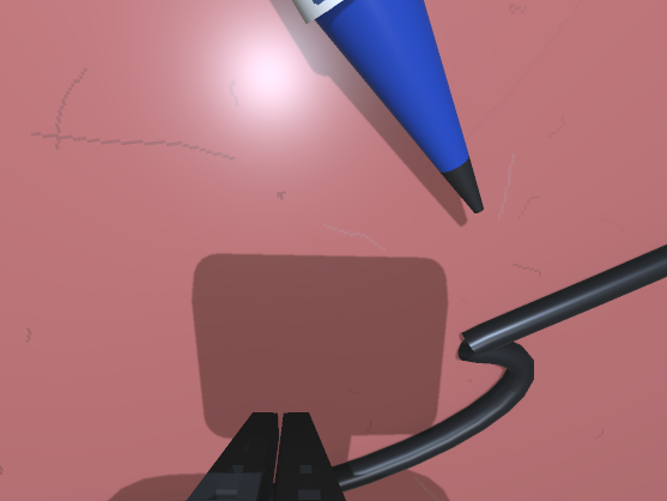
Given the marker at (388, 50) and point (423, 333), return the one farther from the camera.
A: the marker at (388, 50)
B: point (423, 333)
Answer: B
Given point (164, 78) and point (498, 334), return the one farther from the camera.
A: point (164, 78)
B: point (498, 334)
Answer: B
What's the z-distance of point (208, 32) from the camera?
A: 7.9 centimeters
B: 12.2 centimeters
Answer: A
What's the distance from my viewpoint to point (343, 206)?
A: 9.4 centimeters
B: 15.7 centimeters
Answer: A
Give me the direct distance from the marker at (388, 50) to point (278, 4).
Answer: 2.2 centimeters
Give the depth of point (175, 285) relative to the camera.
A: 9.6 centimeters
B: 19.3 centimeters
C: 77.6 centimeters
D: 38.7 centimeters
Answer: A
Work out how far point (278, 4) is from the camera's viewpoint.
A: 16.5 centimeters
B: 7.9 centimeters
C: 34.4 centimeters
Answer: B
